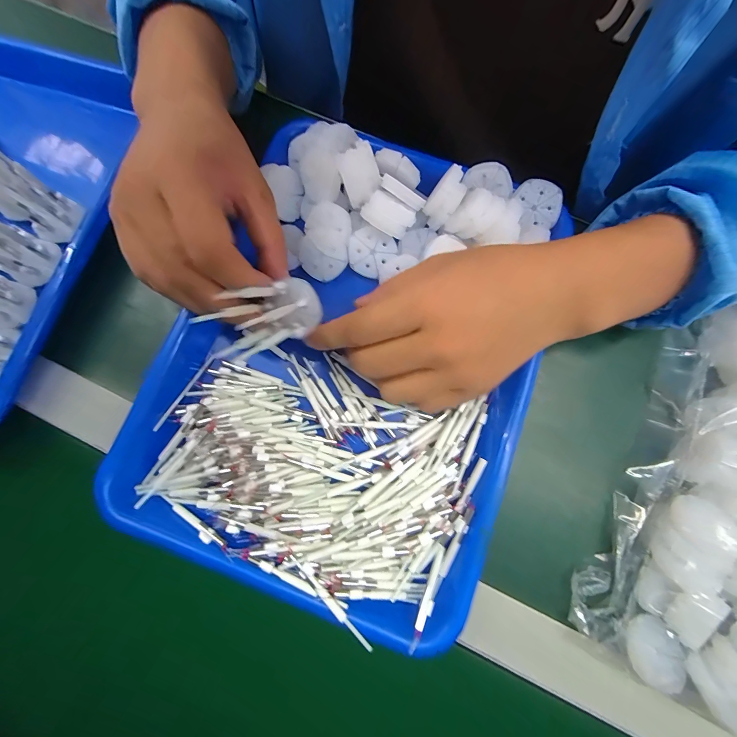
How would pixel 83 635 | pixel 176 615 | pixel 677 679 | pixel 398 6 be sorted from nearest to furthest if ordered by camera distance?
pixel 677 679 < pixel 398 6 < pixel 83 635 < pixel 176 615

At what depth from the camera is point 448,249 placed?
9.84 inches

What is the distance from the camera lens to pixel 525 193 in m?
0.246

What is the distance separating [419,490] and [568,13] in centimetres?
35.0

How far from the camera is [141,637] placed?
601 mm

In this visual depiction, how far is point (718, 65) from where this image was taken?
176 millimetres

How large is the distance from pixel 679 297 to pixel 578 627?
22.2cm

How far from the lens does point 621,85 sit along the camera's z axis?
18.3cm

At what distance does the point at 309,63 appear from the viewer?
279 millimetres

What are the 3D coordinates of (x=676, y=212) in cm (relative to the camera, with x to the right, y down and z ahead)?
(18.7, -9.5, 19.6)

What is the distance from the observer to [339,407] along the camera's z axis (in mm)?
240

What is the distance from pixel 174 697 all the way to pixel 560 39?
100.6cm

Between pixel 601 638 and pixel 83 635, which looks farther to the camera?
pixel 83 635

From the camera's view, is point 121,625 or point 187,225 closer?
point 187,225

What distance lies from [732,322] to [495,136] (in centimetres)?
23.3

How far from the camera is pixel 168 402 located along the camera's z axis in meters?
0.231

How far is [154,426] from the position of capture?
0.225 metres

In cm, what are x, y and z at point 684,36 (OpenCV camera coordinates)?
(14.5, -15.2, 14.8)

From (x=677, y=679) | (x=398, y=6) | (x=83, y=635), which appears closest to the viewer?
(x=677, y=679)

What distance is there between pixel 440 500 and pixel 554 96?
31.9cm

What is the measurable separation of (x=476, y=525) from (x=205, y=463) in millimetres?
181

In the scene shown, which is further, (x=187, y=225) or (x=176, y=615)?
(x=176, y=615)

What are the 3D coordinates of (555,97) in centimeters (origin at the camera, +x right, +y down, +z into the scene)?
(14.7, -21.2, 25.3)
